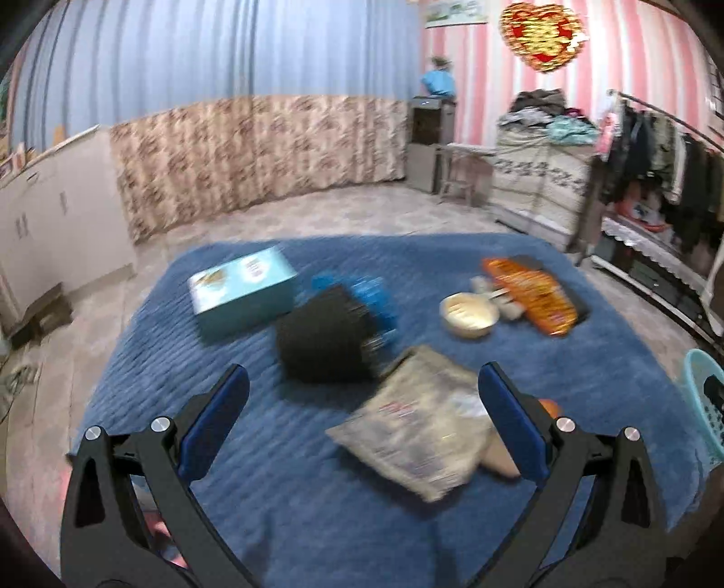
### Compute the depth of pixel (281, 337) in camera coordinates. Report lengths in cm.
Approx. 21.3 centimetres

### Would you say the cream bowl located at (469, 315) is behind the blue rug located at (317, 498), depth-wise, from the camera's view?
Yes

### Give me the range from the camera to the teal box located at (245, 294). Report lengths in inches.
Approx. 10.4 inches

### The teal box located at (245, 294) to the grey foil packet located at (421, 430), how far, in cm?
Approx. 20.4 centimetres

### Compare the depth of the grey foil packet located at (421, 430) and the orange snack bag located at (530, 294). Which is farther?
The orange snack bag

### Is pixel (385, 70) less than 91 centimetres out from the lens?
No

